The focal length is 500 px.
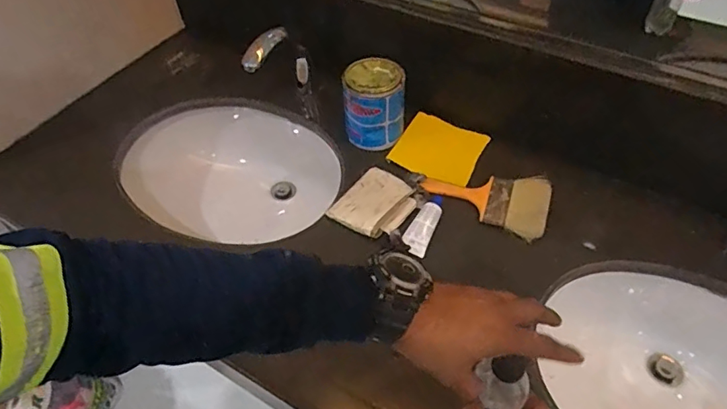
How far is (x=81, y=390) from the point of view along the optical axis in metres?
1.209

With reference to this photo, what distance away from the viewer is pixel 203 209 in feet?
3.586

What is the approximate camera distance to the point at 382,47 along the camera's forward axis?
0.976 meters

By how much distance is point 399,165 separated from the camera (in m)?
0.917

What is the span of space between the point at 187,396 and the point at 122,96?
86.6 cm

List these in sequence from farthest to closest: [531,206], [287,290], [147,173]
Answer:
[147,173]
[531,206]
[287,290]

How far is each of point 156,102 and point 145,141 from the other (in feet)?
0.288

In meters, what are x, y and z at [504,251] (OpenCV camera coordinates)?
(0.217, 0.073, 0.775)

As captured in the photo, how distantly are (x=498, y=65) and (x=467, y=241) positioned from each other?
0.346 metres

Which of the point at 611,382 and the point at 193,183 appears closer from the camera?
the point at 611,382

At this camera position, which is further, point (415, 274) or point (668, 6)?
point (668, 6)

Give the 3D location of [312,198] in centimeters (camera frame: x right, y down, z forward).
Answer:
(-11.6, -1.3, 115.2)

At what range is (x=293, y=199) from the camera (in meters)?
1.147

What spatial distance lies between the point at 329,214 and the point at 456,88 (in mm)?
350

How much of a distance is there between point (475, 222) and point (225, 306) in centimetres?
52.9

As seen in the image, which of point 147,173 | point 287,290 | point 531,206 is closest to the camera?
point 287,290

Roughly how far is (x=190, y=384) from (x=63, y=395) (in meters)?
0.365

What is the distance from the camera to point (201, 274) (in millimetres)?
352

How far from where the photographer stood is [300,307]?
37.7 cm

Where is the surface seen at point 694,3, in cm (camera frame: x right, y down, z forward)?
(72.7, -44.1, 110.5)

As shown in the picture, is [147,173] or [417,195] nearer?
[417,195]

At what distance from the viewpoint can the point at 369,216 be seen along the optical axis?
2.679 feet

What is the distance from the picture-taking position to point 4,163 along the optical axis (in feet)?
3.238
